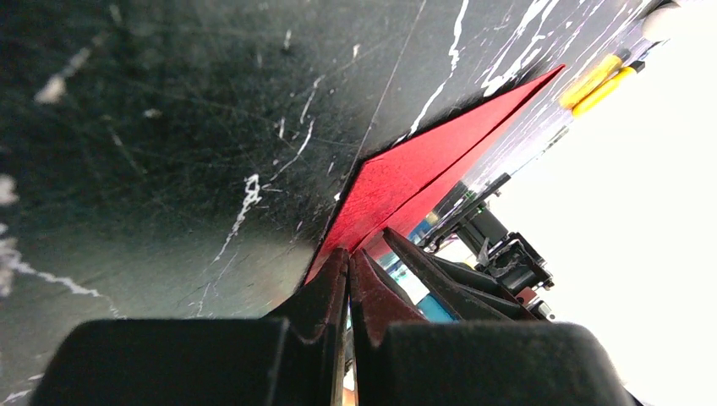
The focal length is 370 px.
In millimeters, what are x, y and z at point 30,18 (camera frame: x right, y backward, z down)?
(-22, -25, -13)

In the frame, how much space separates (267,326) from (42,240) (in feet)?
0.095

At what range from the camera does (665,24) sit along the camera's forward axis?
0.217 m

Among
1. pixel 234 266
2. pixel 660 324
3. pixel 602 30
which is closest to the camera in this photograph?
pixel 234 266

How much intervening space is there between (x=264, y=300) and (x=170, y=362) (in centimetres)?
11.0

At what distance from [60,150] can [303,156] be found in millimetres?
38

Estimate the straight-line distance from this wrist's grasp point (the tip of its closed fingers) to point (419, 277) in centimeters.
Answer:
4.0

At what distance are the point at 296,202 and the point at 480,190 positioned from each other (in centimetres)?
42.2

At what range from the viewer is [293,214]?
0.087 meters

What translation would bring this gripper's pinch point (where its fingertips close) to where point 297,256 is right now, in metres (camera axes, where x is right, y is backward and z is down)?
(-0.015, 0.031, -0.002)

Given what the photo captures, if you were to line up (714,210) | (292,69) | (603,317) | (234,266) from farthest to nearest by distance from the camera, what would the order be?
(603,317) > (714,210) > (234,266) > (292,69)

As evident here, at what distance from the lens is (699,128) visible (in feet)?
1.702

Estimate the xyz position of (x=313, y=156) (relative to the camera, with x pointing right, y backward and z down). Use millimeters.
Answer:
(-7, -70, -9)

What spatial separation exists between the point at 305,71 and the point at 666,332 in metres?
0.925

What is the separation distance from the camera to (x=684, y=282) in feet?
2.059

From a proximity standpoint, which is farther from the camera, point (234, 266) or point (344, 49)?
point (234, 266)

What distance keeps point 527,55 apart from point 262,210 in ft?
0.301

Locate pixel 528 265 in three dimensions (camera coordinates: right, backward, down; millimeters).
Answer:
(237, -486, 78)

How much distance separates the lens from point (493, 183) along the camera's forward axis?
0.523 metres

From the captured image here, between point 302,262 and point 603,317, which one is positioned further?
point 603,317

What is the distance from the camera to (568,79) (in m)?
0.199

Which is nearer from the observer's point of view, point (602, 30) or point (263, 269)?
point (263, 269)

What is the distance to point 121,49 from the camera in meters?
0.030

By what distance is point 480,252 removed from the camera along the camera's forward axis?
531 millimetres

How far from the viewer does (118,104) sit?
3.4 centimetres

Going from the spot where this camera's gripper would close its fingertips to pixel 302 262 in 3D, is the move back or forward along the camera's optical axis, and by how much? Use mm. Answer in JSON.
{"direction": "back", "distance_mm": 19}

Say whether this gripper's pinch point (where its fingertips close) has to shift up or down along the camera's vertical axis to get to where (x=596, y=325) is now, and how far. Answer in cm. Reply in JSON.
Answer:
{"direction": "down", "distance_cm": 24.3}
